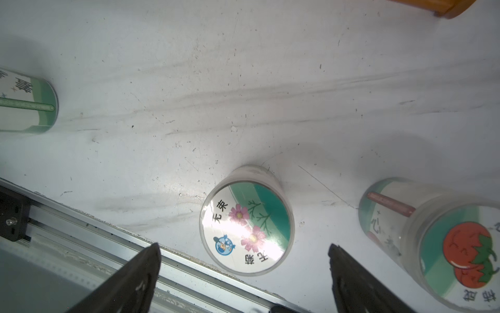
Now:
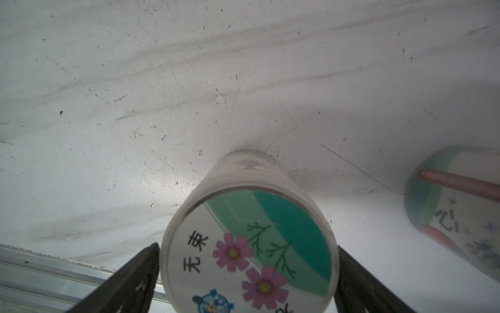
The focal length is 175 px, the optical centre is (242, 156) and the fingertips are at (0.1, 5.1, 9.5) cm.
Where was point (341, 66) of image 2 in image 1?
[314, 116]
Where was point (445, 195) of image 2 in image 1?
[376, 208]
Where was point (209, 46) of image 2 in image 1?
[230, 95]
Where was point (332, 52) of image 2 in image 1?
[308, 106]
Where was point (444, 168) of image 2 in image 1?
[379, 191]
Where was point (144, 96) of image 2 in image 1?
[185, 122]
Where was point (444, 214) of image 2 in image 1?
[374, 222]
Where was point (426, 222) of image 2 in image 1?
[368, 228]
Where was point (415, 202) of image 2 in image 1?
[363, 214]
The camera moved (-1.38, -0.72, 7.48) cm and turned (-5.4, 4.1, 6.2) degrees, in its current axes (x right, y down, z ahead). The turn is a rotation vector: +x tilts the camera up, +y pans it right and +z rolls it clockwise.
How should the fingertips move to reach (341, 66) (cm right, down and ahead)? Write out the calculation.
Same point in image 1: (314, 116)
Lens distortion: small
Without the rotation = (314, 116) rotated by (5.4, -4.1, -6.2) degrees = (296, 93)
Parallax in x = 296 − 341 = -45 px
Pixels from centre = 296 − 242 = 54 px
Depth = (focal length × move right − pixels from centre × move ahead) / parallax = (175 × (-1.38) − 54 × 7.48) / (-45) = (-241.5 − 403.92) / (-45) = -645.42 / (-45) = 14.3 cm
Right of the camera ≈ 8.0 cm
Down from the camera ≈ -6.8 cm
From the fingertips = (right, down, depth) − fingertips = (8.0, -6.8, 14.3) − (0.1, 5.1, 9.5) = (7.9, -11.9, 4.8) cm
Is that point where the fingertips would close? no
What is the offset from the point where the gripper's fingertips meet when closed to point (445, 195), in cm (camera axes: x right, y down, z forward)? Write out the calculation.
Same point in image 1: (376, 208)
Lens distortion: small
Without the rotation = (376, 208) rotated by (5.4, -4.1, -6.2) degrees = (358, 175)
Parallax in x = 358 − 445 = -87 px
Pixels from centre = 358 − 242 = 116 px
Depth = (focal length × move right − pixels from centre × move ahead) / parallax = (175 × (-1.38) − 116 × 7.48) / (-87) = (-241.5 − 867.68) / (-87) = -1109.18 / (-87) = 12.7 cm
Right of the camera ≈ 14.8 cm
Down from the camera ≈ 2.6 cm
From the fingertips = (right, down, depth) − fingertips = (14.8, 2.6, 12.7) − (0.1, 5.1, 9.5) = (14.7, -2.5, 3.2) cm
Is that point where the fingertips would close? no
